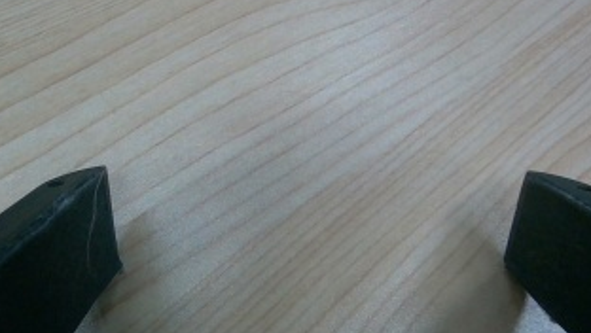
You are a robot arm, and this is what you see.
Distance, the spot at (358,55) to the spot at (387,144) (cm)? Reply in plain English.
They're about 3.0 centimetres apart.
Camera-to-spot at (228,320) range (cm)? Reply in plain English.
The spot at (228,320) sits about 9.1 centimetres away.
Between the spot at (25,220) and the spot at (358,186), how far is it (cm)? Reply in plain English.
It's about 7.4 centimetres.
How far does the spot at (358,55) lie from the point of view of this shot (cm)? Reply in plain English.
12.5 centimetres or so.
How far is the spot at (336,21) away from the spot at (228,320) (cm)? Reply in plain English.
Roughly 9.3 centimetres.
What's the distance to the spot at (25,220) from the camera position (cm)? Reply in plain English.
I'd say 6.2 centimetres.
